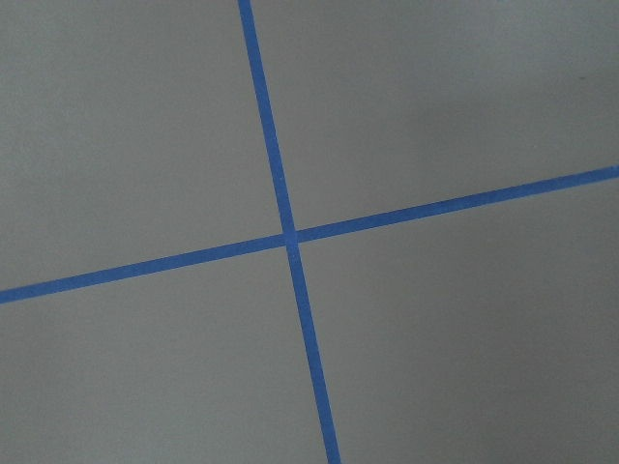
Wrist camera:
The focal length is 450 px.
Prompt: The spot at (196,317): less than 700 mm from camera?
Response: yes

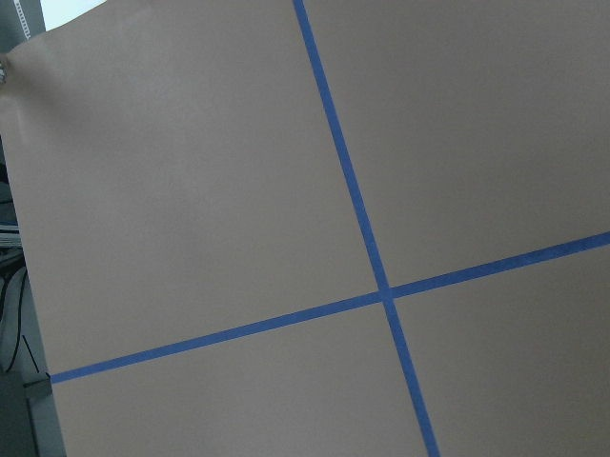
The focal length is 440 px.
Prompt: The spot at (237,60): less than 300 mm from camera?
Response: no

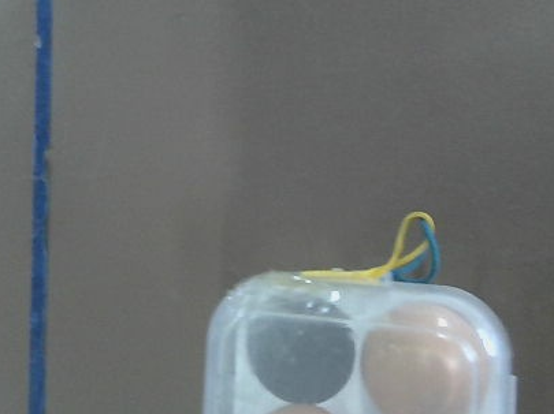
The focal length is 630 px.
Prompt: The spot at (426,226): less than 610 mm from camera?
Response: yes

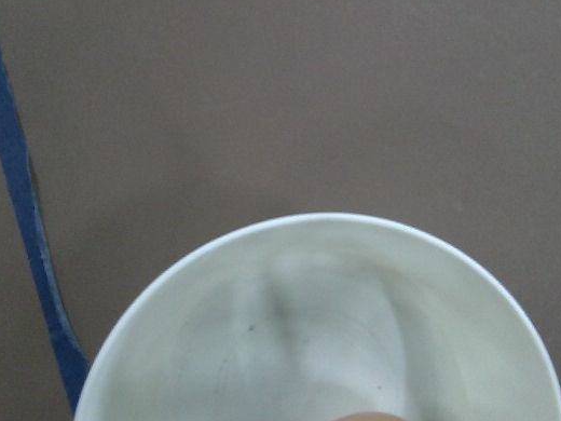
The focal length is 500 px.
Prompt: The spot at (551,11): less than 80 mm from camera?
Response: no

